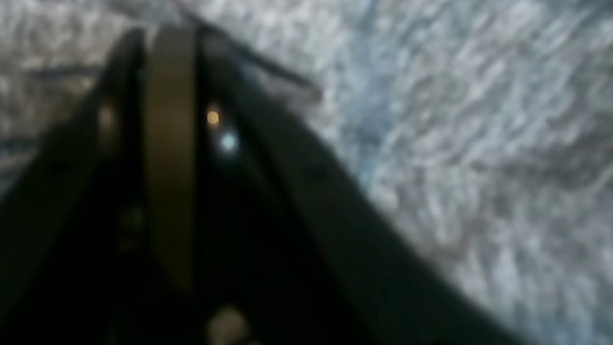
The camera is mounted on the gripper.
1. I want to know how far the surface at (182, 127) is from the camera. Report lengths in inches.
~3.6 inches.
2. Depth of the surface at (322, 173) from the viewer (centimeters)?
~8.2 centimeters.
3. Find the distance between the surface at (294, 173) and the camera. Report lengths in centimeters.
~8.1 centimeters.
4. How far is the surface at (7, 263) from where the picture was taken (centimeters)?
~6.4 centimeters.
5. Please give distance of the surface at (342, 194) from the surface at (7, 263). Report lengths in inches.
~1.6 inches.
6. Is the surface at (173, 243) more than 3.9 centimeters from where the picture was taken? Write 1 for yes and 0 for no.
1
